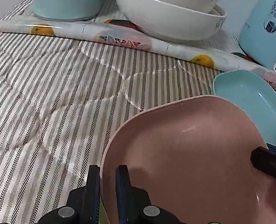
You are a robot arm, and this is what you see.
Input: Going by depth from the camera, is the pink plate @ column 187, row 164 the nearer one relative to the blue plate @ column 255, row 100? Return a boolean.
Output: true
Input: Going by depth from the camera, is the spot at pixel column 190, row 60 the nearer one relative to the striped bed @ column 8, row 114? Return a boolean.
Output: false
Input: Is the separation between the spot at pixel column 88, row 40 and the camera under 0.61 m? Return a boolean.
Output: true
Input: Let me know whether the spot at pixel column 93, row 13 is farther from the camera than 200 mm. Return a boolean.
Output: true
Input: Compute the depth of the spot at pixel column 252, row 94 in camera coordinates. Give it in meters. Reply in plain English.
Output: The range from the camera to the spot at pixel column 252, row 94 is 0.290 m.
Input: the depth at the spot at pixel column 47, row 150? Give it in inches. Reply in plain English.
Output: Relative to the camera, the spot at pixel column 47, row 150 sits at a depth of 7.1 in.
